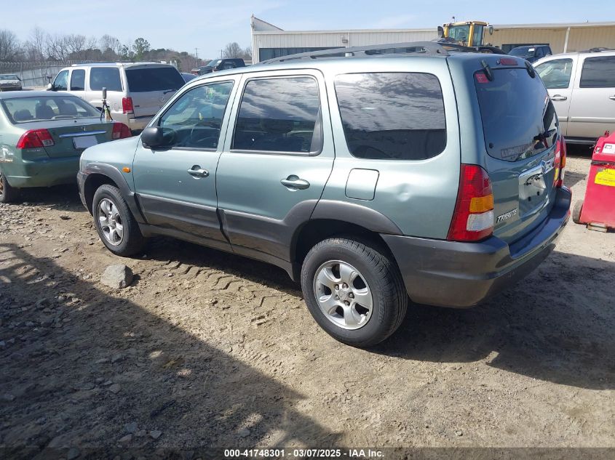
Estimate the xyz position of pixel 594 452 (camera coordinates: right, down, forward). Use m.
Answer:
(1.45, 1.13, 2.51)

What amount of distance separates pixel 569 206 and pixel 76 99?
733cm

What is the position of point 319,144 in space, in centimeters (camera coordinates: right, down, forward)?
(8, -58, 339)

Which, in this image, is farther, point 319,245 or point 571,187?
point 571,187

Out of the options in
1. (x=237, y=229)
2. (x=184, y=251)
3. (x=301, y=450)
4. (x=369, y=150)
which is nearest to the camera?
(x=301, y=450)

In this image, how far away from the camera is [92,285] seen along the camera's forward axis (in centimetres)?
466

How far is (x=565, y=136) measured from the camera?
30.3ft

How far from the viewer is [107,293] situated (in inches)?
177

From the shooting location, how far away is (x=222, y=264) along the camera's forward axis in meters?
5.04

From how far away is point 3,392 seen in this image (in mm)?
3078

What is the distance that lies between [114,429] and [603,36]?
33528 millimetres

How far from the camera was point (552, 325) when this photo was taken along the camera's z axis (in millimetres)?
3689

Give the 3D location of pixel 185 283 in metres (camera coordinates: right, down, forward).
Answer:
(-1.14, 0.50, 4.64)

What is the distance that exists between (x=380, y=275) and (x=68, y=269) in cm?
344

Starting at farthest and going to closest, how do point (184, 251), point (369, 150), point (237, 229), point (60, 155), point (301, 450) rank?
point (60, 155), point (184, 251), point (237, 229), point (369, 150), point (301, 450)

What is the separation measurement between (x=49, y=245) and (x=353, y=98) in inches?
165

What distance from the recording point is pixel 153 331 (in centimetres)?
380

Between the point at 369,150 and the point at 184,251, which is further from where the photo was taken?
the point at 184,251

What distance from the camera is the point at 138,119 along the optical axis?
35.7 feet

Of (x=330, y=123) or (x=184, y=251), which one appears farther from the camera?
(x=184, y=251)

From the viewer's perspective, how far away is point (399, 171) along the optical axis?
3.00 metres

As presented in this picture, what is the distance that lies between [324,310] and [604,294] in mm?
2428

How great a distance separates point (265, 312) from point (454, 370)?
1.55 m
